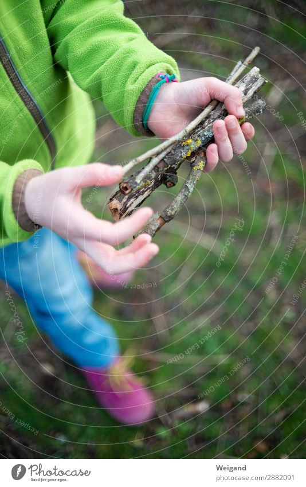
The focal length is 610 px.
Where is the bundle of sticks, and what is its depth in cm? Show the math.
Position in the image: (184, 154)
Endpoints: (118, 219), (258, 47)
Span in the image = √((258 − 118)² + (219 − 47)²) = 222 px
True span ≈ 19.5 cm
Depth = focal length × true span / span in the image = 610 × 19.5 / 222 = 53.6 cm
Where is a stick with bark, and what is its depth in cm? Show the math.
Position in the image: (179, 155)
Endpoints: (113, 214), (263, 79)
Span in the image = √((263 − 113)² + (214 − 79)²) = 202 px
True span ≈ 17.6 cm
Depth = focal length × true span / span in the image = 610 × 17.6 / 202 = 53.1 cm
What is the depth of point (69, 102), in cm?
66.7
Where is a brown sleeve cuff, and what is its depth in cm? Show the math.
Position in the image: (142, 106)
Endpoints: (138, 132), (156, 73)
Span in the image = √((156 − 138)² + (132 − 73)²) = 62 px
True span ≈ 5.8 cm
Depth = focal length × true span / span in the image = 610 × 5.8 / 62 = 57.1 cm
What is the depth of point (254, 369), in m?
0.770
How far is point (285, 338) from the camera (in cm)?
78.5
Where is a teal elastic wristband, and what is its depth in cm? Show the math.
Position in the image: (154, 96)
Endpoints: (142, 124), (167, 74)
Span in the image = √((167 − 142)² + (124 − 74)²) = 56 px
True span ≈ 5.2 cm
Depth = focal length × true span / span in the image = 610 × 5.2 / 56 = 56.6 cm
